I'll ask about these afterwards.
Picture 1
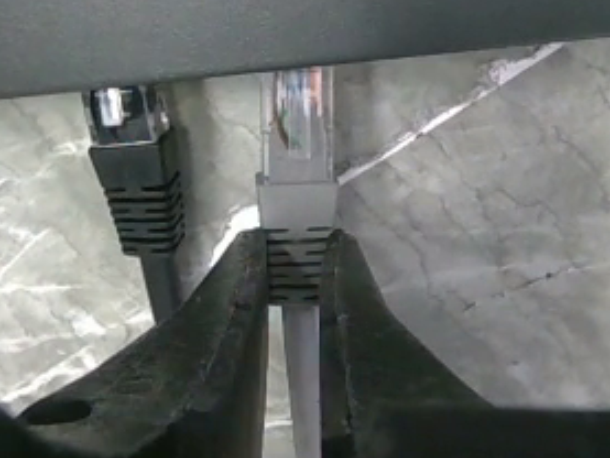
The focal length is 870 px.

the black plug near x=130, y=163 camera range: 14.8 centimetres
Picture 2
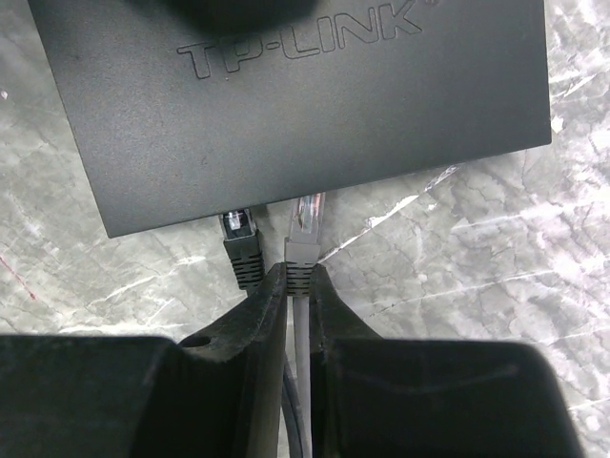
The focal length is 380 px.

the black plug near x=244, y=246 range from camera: 14.6 centimetres
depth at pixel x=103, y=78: 11.8 centimetres
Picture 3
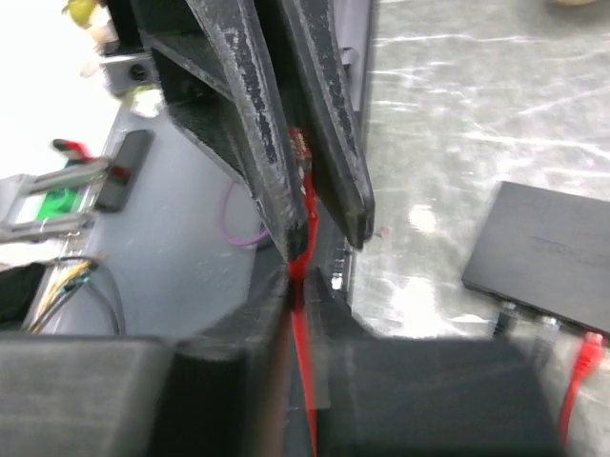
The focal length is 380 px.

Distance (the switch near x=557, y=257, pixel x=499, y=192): 7.3 centimetres
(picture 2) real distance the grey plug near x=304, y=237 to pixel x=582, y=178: 12.3 centimetres
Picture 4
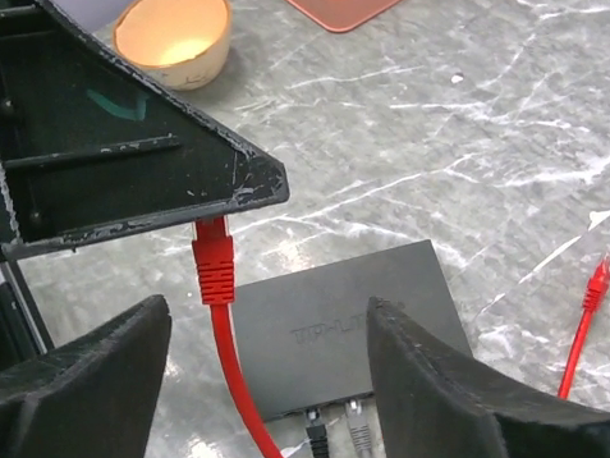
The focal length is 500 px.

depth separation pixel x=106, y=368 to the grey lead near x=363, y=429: 25.0 centimetres
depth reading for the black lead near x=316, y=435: 33.9 centimetres
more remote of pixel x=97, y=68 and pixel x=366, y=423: Pixel x=366, y=423
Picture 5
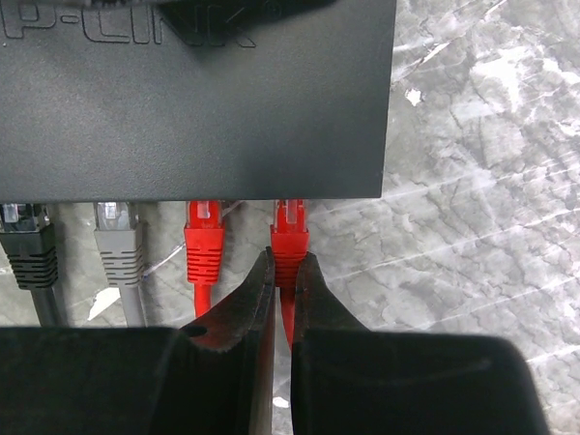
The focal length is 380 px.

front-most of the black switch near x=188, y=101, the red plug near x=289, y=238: The black switch
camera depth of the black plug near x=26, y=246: 12.6 centimetres
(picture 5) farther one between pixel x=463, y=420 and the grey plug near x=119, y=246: The grey plug near x=119, y=246
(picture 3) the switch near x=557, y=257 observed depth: 29.0 centimetres
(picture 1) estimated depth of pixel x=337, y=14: 12.3 centimetres
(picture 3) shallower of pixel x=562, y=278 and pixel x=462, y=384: Pixel x=462, y=384
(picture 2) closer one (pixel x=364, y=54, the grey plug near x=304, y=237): Pixel x=364, y=54
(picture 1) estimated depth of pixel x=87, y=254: 17.3 centimetres
